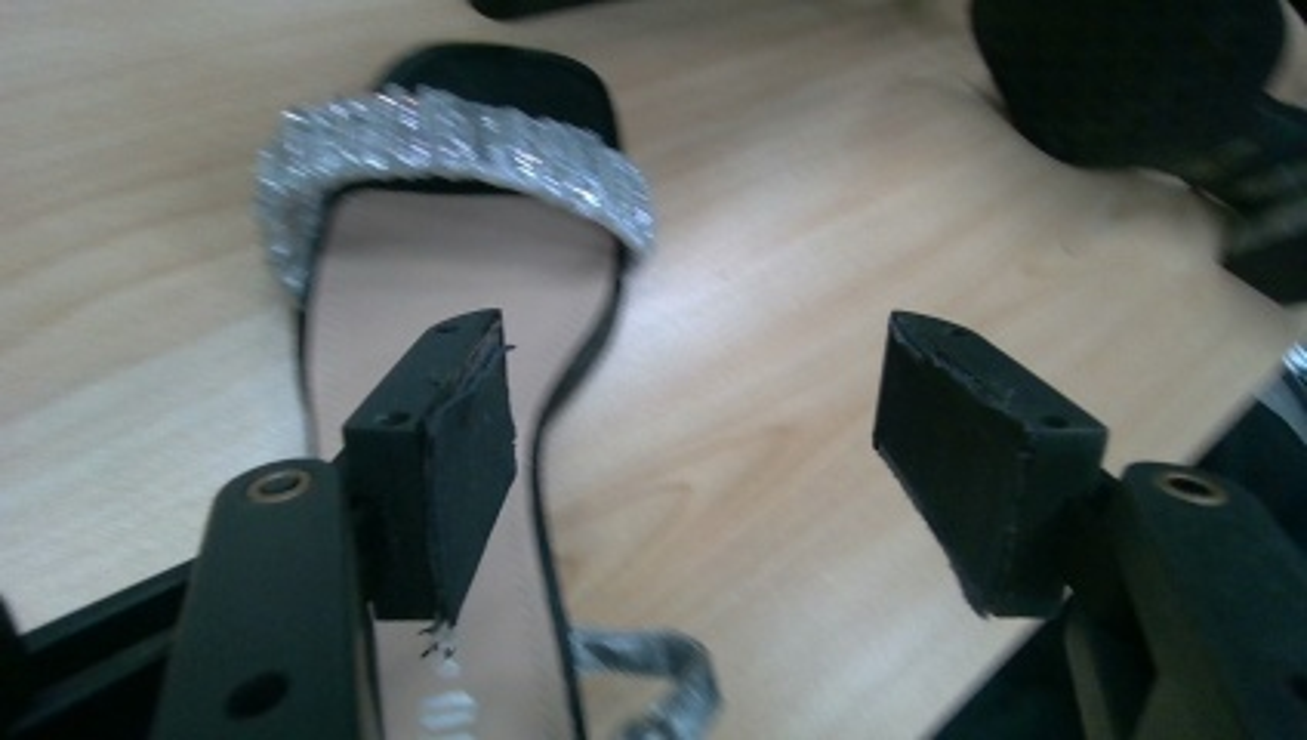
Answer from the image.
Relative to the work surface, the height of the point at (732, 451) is 0.0 centimeters.
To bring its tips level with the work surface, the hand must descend 8.8 centimeters.
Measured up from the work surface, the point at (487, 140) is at 4.3 centimeters.
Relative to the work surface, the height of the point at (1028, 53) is 3.3 centimeters.
